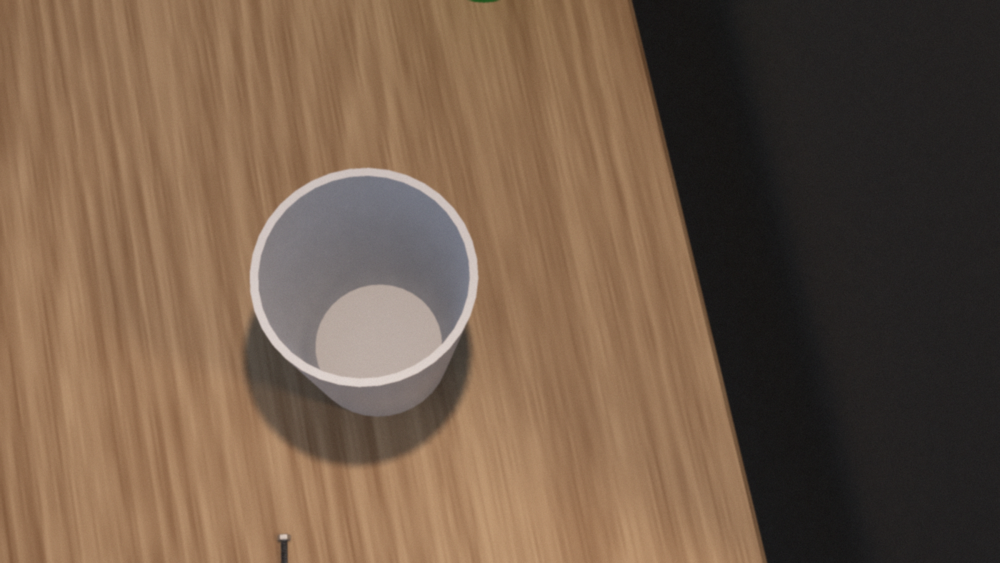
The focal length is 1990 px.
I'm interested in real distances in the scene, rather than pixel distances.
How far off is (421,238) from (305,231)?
4.6 cm

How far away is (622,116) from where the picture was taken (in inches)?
33.27

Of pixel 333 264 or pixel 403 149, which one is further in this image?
pixel 403 149

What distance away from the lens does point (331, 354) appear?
81.1 cm

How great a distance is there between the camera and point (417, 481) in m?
0.800

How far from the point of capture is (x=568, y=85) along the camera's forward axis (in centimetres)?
84.9

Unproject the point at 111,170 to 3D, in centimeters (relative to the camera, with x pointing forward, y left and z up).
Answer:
(83.7, 16.3, 4.7)

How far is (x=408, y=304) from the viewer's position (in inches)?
32.16

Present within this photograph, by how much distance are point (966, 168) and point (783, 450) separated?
37.8cm

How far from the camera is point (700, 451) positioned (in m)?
0.804

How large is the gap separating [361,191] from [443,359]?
0.070 metres

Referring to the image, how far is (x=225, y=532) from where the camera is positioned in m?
0.794

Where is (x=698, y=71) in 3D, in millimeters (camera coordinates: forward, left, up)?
(959, -96, 101)

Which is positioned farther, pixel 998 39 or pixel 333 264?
pixel 333 264

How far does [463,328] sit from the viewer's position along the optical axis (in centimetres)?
71.2

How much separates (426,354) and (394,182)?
0.343 feet

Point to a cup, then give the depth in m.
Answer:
[366, 286], 0.819 m
